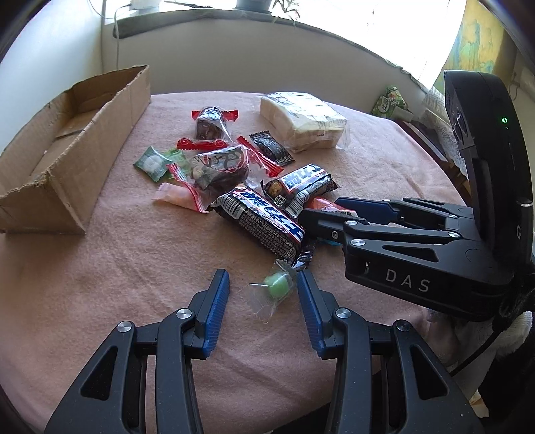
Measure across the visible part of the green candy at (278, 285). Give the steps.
True span ~ 1.5 cm
Opposite edges: (272, 274), (284, 295)
Span in pixels = sqrt((284 - 272)**2 + (295 - 274)**2) = 24 px
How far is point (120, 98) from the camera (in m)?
0.134
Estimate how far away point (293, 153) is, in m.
0.219
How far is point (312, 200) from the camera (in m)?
0.160
